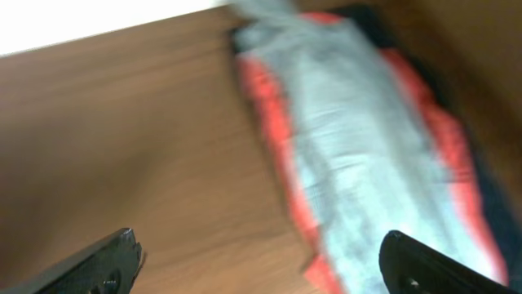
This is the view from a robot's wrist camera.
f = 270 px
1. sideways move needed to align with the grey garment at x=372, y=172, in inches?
5.4 in to the right
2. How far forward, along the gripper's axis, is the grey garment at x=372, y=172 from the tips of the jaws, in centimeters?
about 20.9 cm
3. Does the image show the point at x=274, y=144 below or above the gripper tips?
above
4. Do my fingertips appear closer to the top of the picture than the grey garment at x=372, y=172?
no
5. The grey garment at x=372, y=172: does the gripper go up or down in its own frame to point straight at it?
down
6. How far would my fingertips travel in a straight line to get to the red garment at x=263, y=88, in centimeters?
about 31.8 cm
